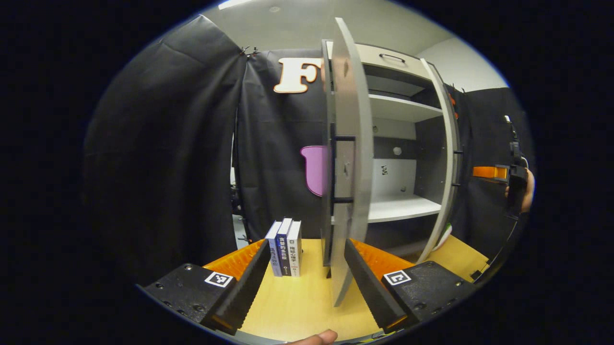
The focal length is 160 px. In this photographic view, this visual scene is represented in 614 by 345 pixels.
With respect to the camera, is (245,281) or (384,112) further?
(384,112)

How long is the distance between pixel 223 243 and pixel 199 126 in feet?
2.070

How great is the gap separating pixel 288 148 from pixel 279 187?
0.737 feet

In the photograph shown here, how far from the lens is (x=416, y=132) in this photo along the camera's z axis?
0.633 meters

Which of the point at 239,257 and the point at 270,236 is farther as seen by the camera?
the point at 270,236

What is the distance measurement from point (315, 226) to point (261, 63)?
3.696 feet

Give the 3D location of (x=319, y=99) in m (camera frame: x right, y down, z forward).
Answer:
(0.069, -0.429, 0.682)

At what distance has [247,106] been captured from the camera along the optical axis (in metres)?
0.667

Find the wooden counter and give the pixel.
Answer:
(297, 306)

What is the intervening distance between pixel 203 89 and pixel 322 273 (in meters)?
1.012

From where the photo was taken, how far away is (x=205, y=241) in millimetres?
529

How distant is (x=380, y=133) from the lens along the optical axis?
651mm

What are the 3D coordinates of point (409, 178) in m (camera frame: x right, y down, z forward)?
(0.539, 0.019, 0.666)

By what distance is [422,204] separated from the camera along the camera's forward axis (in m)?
0.509

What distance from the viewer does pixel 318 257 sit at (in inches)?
26.21

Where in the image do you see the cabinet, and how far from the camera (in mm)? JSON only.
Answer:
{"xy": [407, 143], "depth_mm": 647}

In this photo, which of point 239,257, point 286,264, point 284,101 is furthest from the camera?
point 284,101

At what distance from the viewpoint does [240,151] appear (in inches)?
27.23

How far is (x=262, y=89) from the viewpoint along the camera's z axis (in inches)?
26.58
